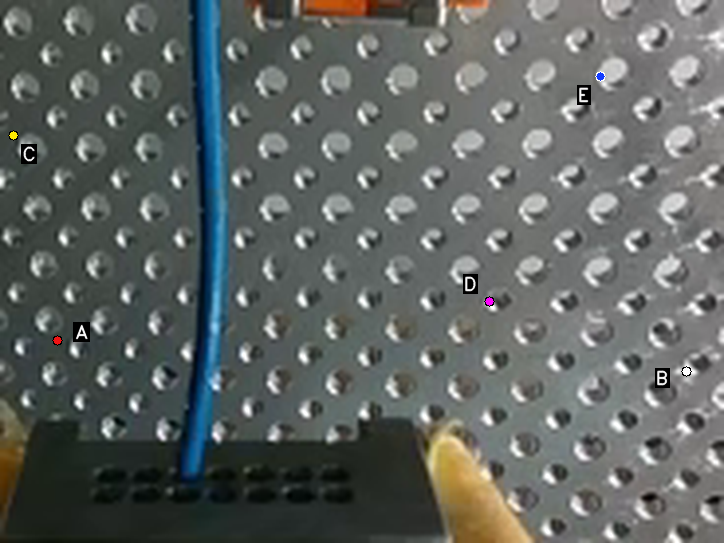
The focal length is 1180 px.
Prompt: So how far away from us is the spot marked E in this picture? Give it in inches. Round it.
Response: 14 inches

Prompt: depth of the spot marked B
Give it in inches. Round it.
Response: 15 inches

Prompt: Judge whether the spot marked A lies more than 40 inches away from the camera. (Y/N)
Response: N

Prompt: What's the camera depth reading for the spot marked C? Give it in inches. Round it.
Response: 15 inches

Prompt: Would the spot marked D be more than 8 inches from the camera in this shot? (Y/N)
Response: Y

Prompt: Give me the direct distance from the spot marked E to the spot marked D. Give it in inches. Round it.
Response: 3 inches

